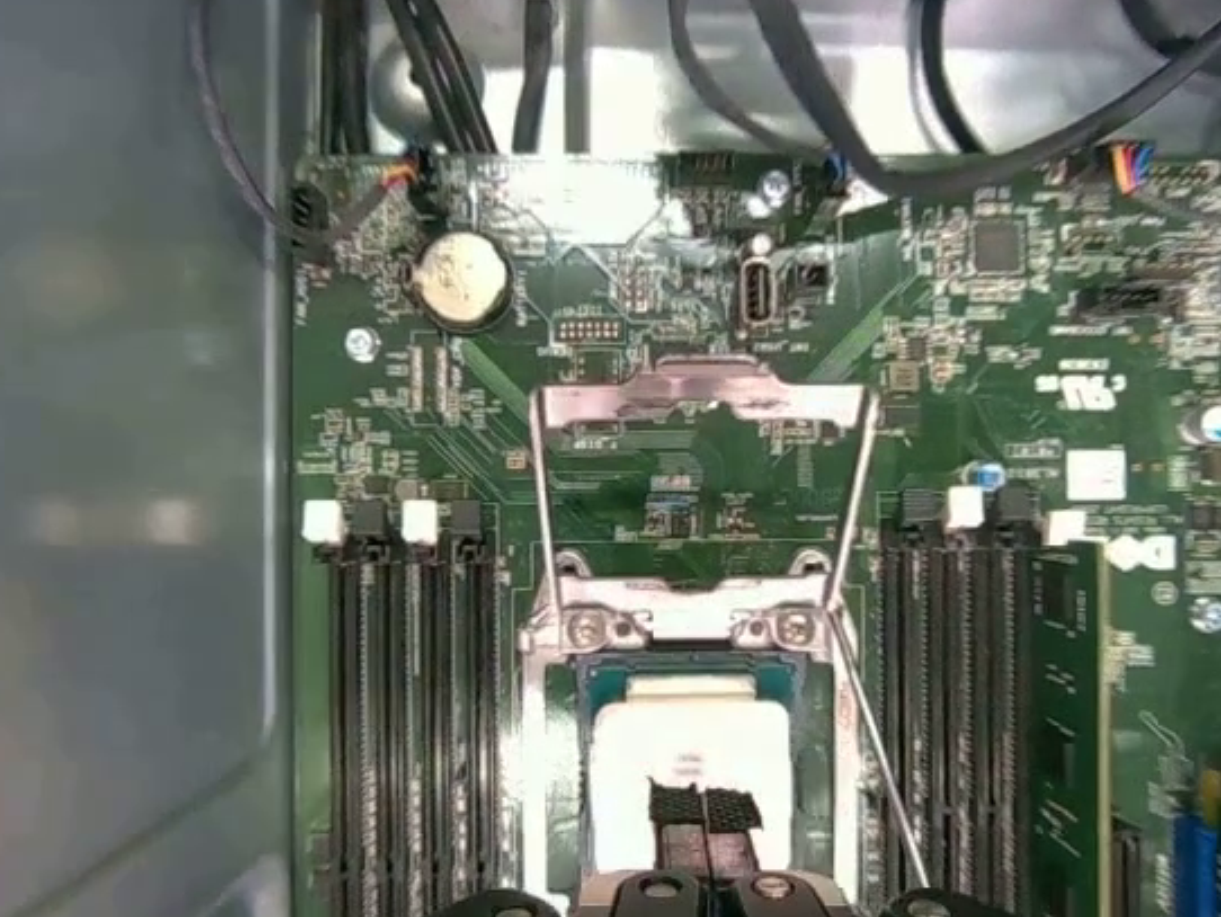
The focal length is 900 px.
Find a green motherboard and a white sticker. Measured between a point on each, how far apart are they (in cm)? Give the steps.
Green motherboard: at (800, 426), depth ≈ 20.6 cm
White sticker: at (1095, 474), depth ≈ 20.7 cm
Difference across the image ≈ 7.0 cm
Depth difference = 20.7 - 20.6 = 0.1 cm
Distance = √(difference across the image² + depth difference²) = √(7.0² + 0.1²) = 7.0 cm
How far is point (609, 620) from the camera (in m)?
0.201
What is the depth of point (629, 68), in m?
0.221
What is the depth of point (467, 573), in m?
0.203
